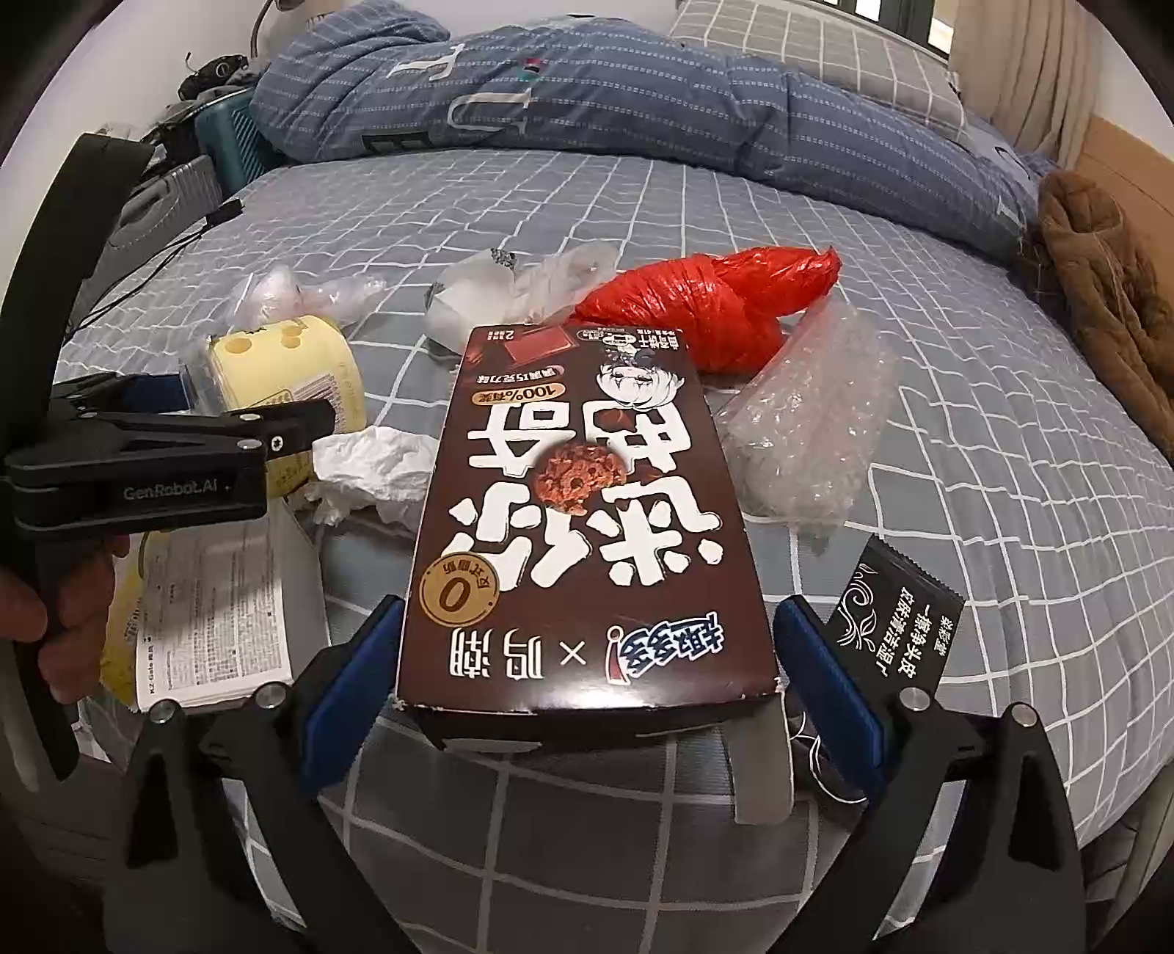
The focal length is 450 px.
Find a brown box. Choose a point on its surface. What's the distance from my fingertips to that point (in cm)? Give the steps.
Where the fingertips would meet: pixel (601, 603), depth: about 12.9 cm
Brown box: pixel (585, 601), depth: about 10.6 cm
Ahead = object depth - fingertip depth = 10.6 - 12.9 = -2.3 cm
Right of the fingertips: about -0.4 cm
Down from the fingertips: about -0.7 cm
Total distance = sqrt(ahead^2 + right^2 + down^2) = sqrt((-2.3)^2 + (-0.4)^2 + (-0.7)^2) = 2.4 cm
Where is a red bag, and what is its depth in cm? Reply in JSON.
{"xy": [727, 303], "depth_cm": 19.0}
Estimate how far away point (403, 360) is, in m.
0.23
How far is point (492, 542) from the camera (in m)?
0.12
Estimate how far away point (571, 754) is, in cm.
11.9
